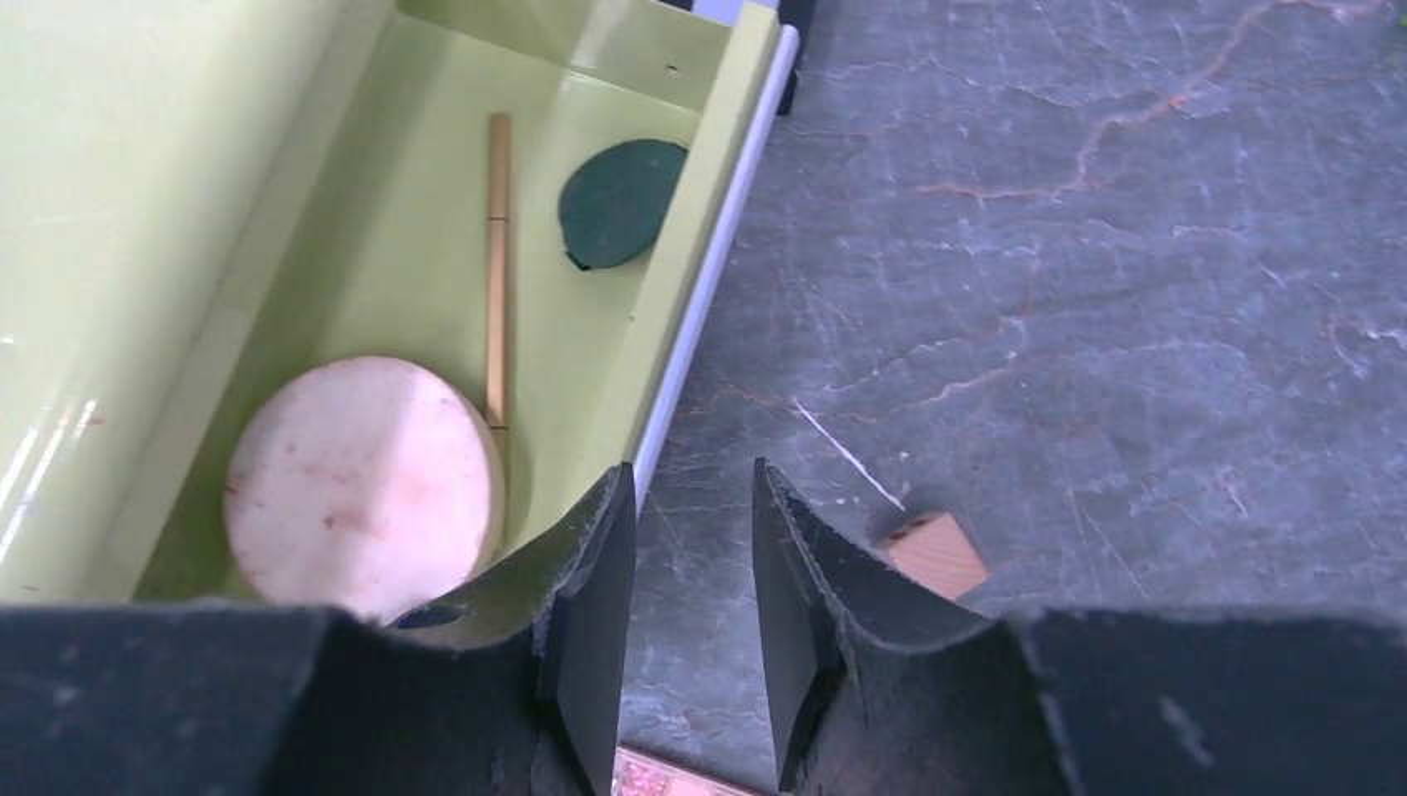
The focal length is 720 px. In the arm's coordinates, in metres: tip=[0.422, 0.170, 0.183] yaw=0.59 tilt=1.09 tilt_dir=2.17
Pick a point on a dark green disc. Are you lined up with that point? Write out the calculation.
Dark green disc: at (613, 206)
Spot straight below the gripper: (701, 515)
Error right in the image ≈ -0.030 m
Error up in the image ≈ 0.103 m
Image right, in the arm's axes = (cos(yaw), sin(yaw)) = (cos(0.59), sin(0.59)) = (0.831, 0.556)
Image up, in the arm's axes = (-sin(yaw), cos(yaw)) = (-0.556, 0.831)
Move = error right · image right + error up · image up = -0.030 · (0.831, 0.556) + 0.103 · (-0.556, 0.831) = (-0.082, 0.069) m
Goal = tip + move = (0.422, 0.170) + (-0.082, 0.069) = (0.340, 0.239) m
Distance to move = √((-0.082)² + 0.069²) = 0.107 m
Lined up (within 0.02 m)? 0.107 ≥ 0.02, so no
